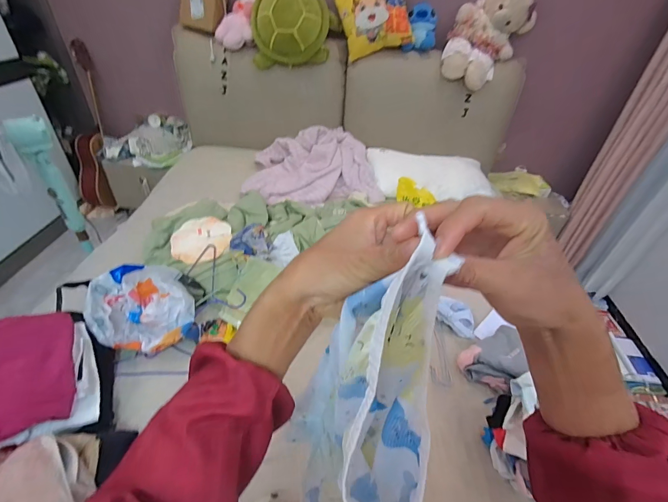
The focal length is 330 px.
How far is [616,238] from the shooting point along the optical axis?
1869 millimetres

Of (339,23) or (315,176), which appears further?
(339,23)

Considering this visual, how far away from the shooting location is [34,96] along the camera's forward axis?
2080mm

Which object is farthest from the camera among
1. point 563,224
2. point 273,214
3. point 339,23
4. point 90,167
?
point 90,167

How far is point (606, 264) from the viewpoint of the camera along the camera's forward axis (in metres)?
1.941

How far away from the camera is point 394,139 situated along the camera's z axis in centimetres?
203.8

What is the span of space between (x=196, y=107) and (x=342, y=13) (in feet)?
3.182

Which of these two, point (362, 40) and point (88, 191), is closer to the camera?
point (362, 40)

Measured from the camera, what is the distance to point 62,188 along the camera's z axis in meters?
1.447

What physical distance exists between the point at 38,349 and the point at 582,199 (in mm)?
2593

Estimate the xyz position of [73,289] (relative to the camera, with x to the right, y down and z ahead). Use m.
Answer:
(-0.683, 0.100, 0.866)

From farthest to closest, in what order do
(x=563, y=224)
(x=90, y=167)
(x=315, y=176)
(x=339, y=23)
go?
(x=90, y=167)
(x=563, y=224)
(x=339, y=23)
(x=315, y=176)

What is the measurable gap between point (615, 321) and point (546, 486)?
2308mm

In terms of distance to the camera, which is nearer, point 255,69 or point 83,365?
point 83,365

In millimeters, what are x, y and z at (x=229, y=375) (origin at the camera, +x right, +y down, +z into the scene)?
(-76, 91, 241)

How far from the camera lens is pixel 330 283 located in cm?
24.1

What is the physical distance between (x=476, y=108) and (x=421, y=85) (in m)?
0.339

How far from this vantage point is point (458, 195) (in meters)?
1.690

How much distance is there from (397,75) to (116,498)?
6.670 ft

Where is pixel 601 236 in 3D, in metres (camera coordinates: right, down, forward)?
(1.518, -0.082, 1.873)

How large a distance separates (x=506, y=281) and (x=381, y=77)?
1928 mm

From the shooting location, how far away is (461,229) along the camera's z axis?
0.648ft

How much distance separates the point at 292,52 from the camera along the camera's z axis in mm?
1702
